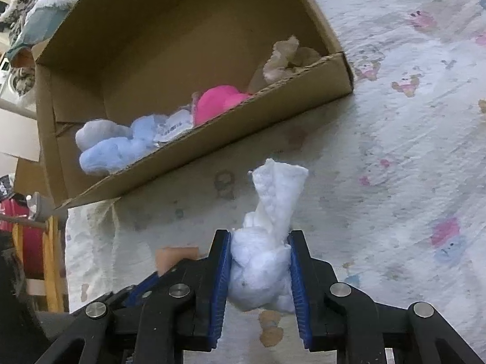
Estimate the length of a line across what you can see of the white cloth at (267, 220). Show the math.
Real size ≈ 6.4 cm
Edges: (259, 307), (274, 161)
Size in pixels = √((274 - 259)² + (307 - 161)²) = 147 px
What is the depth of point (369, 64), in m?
0.19
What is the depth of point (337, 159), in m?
0.17
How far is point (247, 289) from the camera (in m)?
0.10
